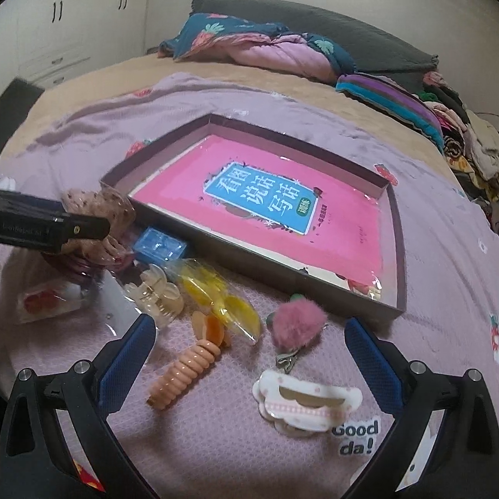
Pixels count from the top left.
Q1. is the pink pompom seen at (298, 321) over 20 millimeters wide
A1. yes

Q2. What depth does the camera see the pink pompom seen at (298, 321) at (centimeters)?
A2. 15.5 centimeters

